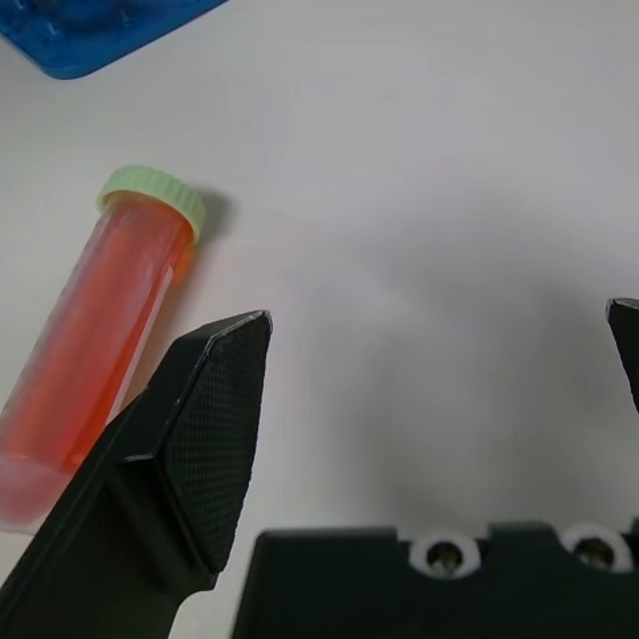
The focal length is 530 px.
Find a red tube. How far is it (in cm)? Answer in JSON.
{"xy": [92, 333], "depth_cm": 15.4}
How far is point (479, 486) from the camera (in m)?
0.139
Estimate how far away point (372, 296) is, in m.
0.175
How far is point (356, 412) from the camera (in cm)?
14.9
